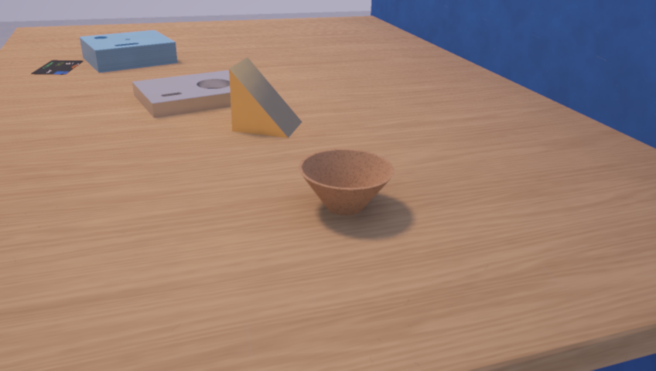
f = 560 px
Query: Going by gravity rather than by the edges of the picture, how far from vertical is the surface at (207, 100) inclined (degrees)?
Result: 0
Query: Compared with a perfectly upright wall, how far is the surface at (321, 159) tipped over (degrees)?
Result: 33
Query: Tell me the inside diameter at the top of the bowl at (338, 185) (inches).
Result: 3.2
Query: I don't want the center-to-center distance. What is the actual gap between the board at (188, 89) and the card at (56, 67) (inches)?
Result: 6.5
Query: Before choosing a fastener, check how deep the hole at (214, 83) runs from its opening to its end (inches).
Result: 0.5
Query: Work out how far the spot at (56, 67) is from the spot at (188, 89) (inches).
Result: 11.7
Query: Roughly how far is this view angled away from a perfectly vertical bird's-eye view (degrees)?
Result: 63
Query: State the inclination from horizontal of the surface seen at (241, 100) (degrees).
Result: 90
